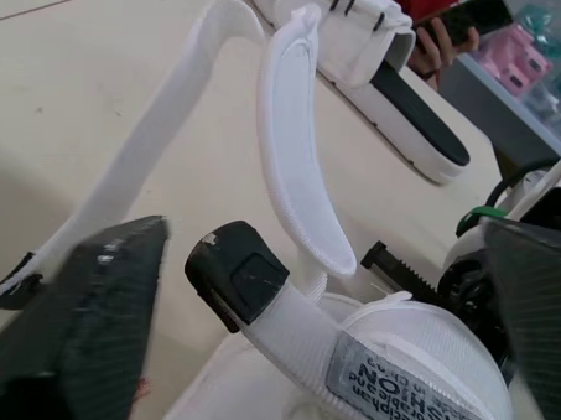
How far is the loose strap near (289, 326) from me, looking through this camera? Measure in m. 0.095 m
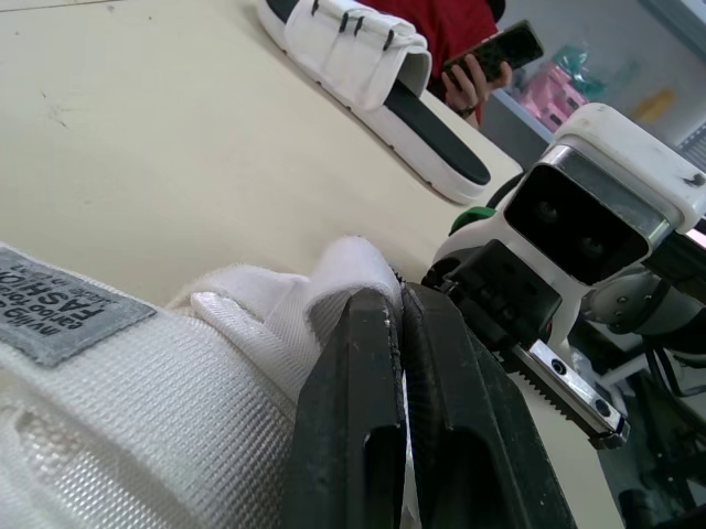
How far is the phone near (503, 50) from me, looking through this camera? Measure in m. 0.703 m
